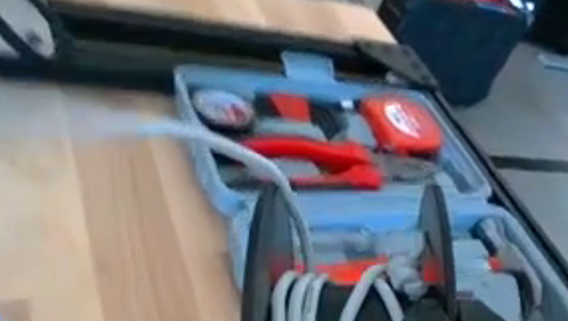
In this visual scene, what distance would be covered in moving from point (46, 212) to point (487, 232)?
0.262 meters

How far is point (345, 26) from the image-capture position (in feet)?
2.071

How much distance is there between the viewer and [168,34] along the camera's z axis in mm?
483

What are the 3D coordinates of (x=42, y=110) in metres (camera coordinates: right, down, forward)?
(-0.138, -0.028, 0.409)

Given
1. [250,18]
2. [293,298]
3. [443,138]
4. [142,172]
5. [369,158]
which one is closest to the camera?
[293,298]

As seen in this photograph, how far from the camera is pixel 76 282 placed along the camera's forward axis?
1.047ft

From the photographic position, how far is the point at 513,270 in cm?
38.8

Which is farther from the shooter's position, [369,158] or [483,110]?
[483,110]

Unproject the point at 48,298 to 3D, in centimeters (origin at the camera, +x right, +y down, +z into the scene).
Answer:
(-10.5, 6.3, 30.8)

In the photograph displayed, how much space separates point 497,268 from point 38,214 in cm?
26.1

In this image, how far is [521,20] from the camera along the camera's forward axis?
2213 millimetres

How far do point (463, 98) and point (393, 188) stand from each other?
2061 mm

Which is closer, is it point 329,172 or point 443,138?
point 329,172

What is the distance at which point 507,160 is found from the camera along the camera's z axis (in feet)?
7.294

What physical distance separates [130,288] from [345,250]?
0.116m

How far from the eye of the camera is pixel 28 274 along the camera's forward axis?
0.315 m

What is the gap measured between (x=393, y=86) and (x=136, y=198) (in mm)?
244

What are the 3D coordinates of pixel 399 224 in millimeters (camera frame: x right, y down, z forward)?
(72, 39, 391)

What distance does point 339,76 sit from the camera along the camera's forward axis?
20.07 inches

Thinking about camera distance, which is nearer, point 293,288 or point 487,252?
point 293,288

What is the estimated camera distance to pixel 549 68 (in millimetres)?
3049

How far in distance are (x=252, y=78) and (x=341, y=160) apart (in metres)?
0.089

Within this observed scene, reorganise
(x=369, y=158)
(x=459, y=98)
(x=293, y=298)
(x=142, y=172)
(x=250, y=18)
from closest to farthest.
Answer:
1. (x=293, y=298)
2. (x=142, y=172)
3. (x=369, y=158)
4. (x=250, y=18)
5. (x=459, y=98)
